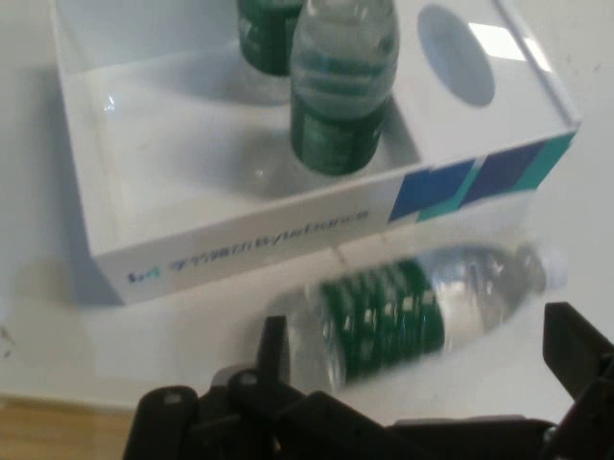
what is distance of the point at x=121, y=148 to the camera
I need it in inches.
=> Maybe 16.9 in.
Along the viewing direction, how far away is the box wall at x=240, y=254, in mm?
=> Close to 368 mm.
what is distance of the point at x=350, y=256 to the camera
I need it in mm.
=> Maybe 408 mm.
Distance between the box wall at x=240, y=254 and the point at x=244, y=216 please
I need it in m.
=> It's about 0.050 m.
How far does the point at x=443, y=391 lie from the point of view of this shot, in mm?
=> I'd say 372 mm.
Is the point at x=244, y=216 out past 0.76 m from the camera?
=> no
